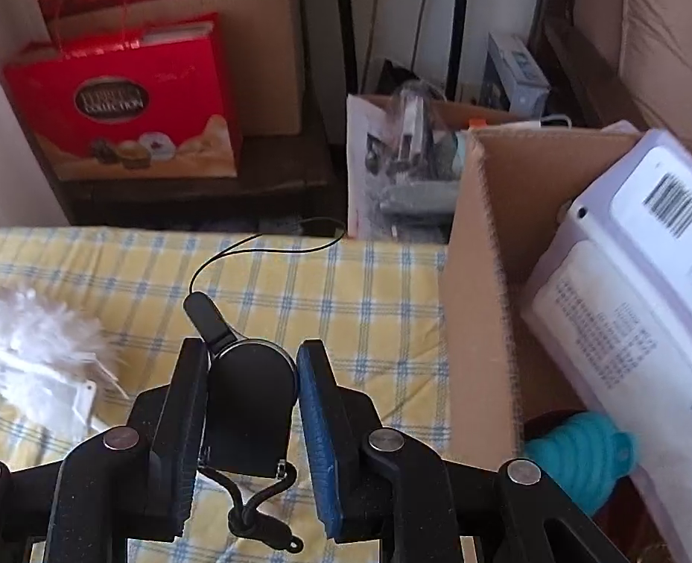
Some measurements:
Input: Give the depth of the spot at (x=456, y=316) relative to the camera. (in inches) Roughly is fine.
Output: 11 inches
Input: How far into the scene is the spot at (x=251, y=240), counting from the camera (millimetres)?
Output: 369 millimetres
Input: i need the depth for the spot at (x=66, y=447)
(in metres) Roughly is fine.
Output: 0.26 metres
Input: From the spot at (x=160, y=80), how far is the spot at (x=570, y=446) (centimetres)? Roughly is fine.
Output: 58 centimetres
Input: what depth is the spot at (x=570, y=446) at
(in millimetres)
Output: 214 millimetres
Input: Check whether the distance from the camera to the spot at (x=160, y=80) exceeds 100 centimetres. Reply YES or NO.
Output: NO
